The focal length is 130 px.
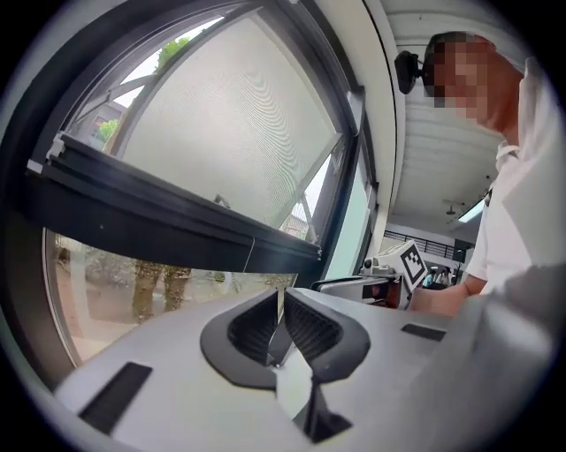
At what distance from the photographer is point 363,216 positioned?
1928 millimetres

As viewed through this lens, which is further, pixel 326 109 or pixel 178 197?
pixel 326 109

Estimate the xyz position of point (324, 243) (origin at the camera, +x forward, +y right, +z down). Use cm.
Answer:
(61.6, 20.3, 9.1)

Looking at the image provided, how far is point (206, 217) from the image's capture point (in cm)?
21.0

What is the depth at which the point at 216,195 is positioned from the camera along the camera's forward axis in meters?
0.515

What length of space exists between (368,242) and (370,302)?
10.103 ft

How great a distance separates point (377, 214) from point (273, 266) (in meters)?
3.337

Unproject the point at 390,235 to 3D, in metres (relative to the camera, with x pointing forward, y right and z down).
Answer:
(3.509, 3.424, 0.348)

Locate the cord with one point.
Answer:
(248, 257)

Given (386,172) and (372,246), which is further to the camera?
(372,246)

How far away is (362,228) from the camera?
1.975 m

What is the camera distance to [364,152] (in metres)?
1.444

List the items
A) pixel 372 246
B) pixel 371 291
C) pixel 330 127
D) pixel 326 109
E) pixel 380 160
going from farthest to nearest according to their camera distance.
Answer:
pixel 372 246
pixel 380 160
pixel 330 127
pixel 326 109
pixel 371 291

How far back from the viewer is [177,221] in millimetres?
175

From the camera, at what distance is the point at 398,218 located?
3.291m

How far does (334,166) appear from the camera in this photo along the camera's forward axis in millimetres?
703

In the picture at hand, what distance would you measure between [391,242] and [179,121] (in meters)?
3.477

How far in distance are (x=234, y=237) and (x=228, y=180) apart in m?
0.358
